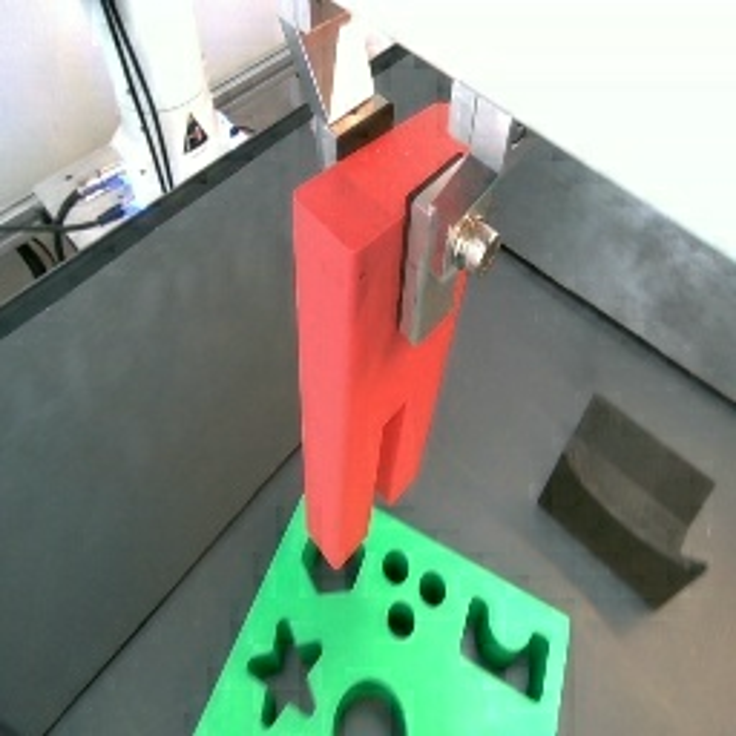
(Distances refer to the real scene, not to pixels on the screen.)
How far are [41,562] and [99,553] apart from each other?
0.129 ft

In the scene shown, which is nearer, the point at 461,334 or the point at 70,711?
the point at 70,711

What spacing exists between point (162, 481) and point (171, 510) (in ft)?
0.071

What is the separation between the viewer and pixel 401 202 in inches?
4.83

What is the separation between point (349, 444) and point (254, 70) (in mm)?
920

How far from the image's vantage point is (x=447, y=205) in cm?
11.3

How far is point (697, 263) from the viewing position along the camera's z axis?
0.512m

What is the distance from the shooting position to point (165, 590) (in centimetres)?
40.2

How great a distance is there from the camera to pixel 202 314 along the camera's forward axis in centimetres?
41.7

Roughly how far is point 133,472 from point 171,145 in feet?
1.017

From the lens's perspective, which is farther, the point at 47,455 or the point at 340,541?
the point at 47,455

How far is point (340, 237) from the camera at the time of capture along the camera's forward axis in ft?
0.369

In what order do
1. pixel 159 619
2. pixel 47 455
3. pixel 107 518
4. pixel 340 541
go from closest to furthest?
pixel 340 541 → pixel 47 455 → pixel 107 518 → pixel 159 619

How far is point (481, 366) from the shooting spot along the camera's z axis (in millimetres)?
531

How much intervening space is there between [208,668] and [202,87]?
48.7cm

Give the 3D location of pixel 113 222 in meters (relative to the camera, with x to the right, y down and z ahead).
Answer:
(-0.335, -0.152, 0.609)

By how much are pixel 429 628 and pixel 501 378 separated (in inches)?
10.00

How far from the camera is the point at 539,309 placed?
575 millimetres

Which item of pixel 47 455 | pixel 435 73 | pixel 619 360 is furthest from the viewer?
pixel 435 73

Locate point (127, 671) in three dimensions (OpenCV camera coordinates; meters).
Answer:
(-0.196, 0.190, 0.377)

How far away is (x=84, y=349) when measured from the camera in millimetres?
361

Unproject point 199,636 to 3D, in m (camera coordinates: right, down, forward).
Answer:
(-0.139, 0.174, 0.390)

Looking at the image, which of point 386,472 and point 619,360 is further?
point 619,360
